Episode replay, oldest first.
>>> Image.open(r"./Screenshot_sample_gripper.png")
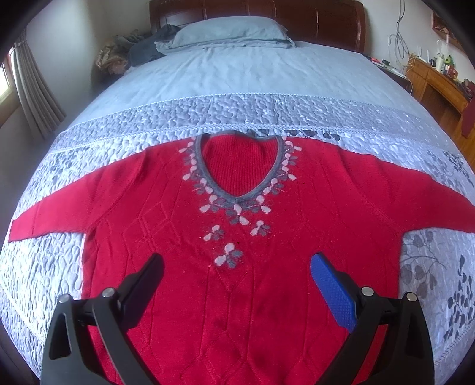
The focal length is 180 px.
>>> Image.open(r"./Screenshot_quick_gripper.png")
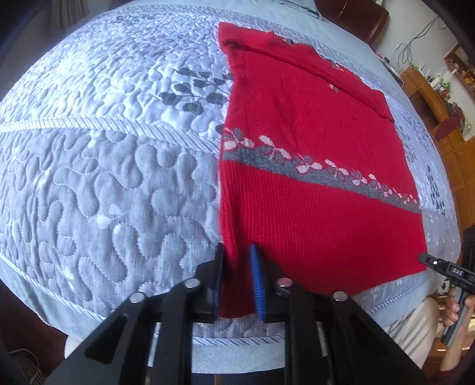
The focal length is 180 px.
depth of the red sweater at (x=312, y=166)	0.169 meters
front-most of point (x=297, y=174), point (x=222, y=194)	Point (x=222, y=194)
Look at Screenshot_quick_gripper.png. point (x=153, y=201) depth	0.115 meters
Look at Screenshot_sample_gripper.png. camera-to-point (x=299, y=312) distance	0.153 meters
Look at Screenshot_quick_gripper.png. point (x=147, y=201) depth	0.113 meters
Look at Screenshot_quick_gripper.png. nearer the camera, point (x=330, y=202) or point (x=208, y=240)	Point (x=208, y=240)
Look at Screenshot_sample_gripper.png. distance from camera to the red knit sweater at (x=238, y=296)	0.168 meters
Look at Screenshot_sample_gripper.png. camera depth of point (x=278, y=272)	0.182 meters
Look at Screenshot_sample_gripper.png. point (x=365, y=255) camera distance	0.176 meters
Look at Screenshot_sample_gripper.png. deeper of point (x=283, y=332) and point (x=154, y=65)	Point (x=154, y=65)
